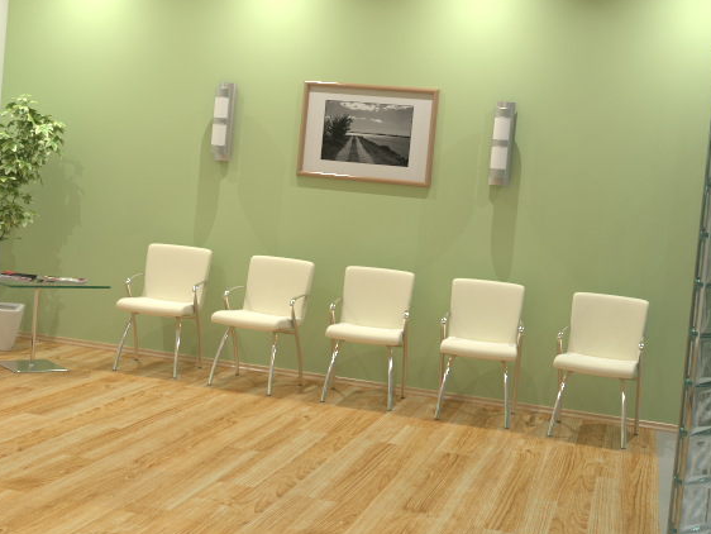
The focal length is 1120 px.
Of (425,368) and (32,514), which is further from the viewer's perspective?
(425,368)

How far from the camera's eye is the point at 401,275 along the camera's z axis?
7.90 m

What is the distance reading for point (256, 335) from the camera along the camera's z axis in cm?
836

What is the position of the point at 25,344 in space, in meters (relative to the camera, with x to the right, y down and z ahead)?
(-2.53, 0.60, 8.54)

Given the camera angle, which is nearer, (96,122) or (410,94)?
(410,94)

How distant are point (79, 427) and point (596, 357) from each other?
3.35 metres

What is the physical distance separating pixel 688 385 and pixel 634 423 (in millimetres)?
2921

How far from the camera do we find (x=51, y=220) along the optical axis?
8.73 m

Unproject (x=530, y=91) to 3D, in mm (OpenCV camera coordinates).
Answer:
(1208, -1212, 7758)

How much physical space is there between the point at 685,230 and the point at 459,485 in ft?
9.19

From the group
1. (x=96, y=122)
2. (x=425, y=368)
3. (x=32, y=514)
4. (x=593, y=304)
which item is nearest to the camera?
(x=32, y=514)

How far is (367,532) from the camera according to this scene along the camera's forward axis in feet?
15.9

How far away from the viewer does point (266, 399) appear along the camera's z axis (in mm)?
7403

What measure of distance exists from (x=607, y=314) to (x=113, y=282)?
12.2ft

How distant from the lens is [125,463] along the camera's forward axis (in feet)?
18.1

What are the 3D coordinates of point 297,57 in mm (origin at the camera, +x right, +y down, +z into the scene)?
(-422, -1534, 8158)

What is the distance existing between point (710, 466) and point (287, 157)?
172 inches

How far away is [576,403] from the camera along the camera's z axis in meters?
7.80

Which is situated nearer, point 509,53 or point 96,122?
point 509,53

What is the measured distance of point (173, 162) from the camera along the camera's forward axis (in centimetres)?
845

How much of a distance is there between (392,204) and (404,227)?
0.18 m

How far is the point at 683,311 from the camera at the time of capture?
7.59 m

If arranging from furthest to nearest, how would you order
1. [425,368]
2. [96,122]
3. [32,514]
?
[96,122] → [425,368] → [32,514]
